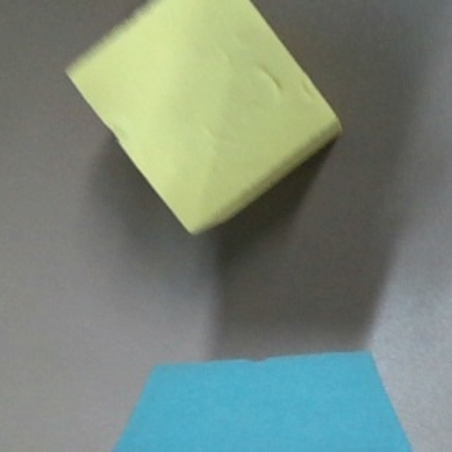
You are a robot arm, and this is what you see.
Is the breadth of the yellow foam cube smaller than 2.9 centimetres?
no
From this vantage point, how far off is the yellow foam cube?
19.0 centimetres
